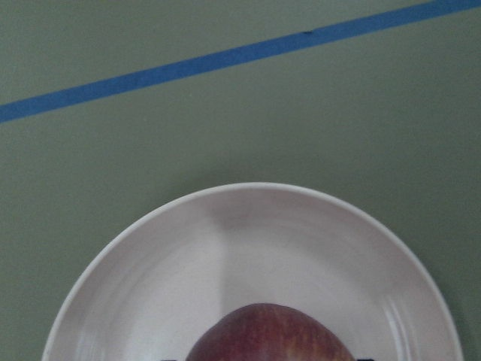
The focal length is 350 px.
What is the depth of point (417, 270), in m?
0.169
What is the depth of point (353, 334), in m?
0.182
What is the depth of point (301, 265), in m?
0.184
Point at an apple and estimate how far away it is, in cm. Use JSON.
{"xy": [261, 331], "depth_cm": 14.3}
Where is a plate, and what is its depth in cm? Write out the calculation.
Position in the image: (224, 248)
Edge pixels: (84, 271), (426, 271)
Apparent size = 426 - 84 = 342 px
Physical size: about 16.3 cm
Depth = focal length * physical size / apparent size = 350 * 16.3 / 342 = 16.7 cm
